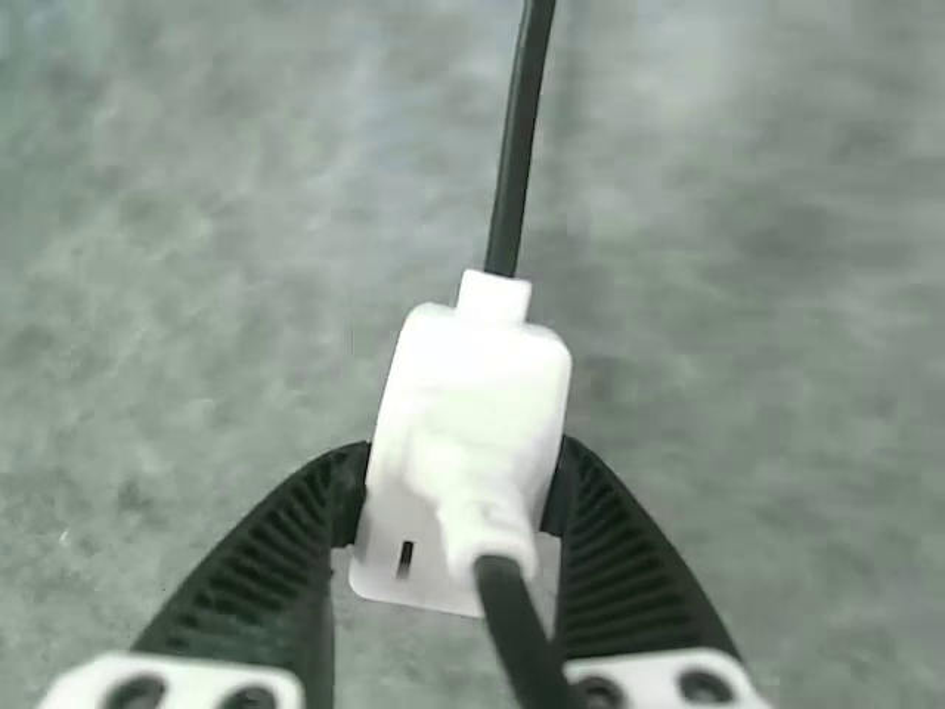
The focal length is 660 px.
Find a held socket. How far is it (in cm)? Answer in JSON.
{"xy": [473, 401], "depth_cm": 11.5}
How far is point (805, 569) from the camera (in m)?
0.152
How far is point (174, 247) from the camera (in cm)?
13.6
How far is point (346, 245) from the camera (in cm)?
13.6
